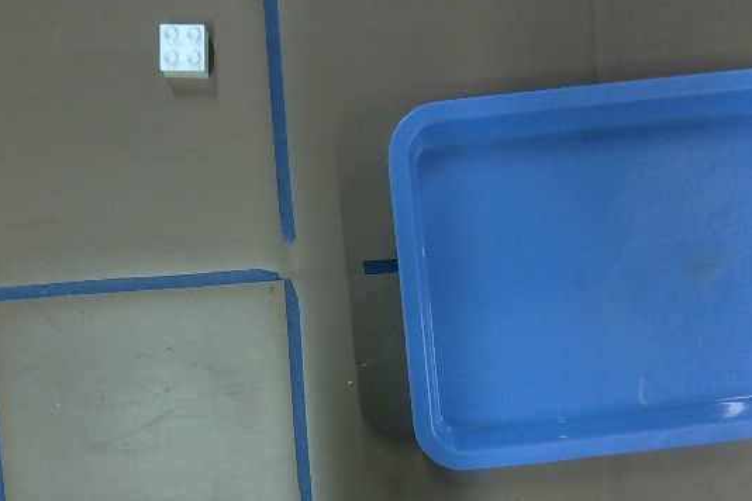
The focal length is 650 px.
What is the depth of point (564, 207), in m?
0.493
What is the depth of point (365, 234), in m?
0.495
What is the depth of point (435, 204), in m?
0.492
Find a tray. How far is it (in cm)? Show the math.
Location: (578, 225)
Endpoints: (571, 88), (606, 454)
Apparent span = √((606 - 571)² + (454 - 88)²) = 368 px
True span ≈ 26.6 cm
Distance from the camera = focal length · true span / apparent span = 650 · 26.6 / 368 = 47.0 cm
